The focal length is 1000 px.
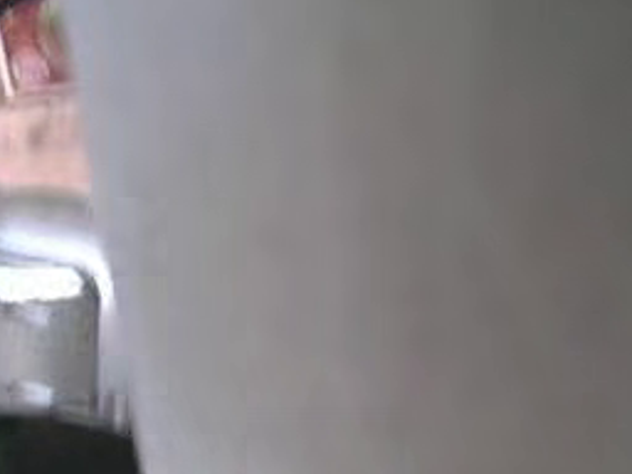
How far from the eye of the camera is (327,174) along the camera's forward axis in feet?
0.154

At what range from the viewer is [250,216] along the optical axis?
5.0 centimetres

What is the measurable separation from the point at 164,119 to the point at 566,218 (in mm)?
21

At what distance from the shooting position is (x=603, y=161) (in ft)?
0.140

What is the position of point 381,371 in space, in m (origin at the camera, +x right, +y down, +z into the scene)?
(0.003, 0.007, 0.048)

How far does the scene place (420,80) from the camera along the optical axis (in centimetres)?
4.4

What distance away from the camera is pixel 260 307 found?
5.1 centimetres

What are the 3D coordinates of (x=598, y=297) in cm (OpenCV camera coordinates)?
(1.3, 0.3, 4.4)

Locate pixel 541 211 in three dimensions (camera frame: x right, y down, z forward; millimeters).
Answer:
(10, -1, 44)

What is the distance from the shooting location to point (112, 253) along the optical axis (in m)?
0.061

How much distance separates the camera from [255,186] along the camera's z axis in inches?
1.94

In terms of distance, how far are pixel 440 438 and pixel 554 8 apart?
0.021 meters

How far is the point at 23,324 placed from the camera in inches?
11.27

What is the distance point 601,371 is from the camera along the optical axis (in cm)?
4.5

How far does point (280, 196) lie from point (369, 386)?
10 millimetres
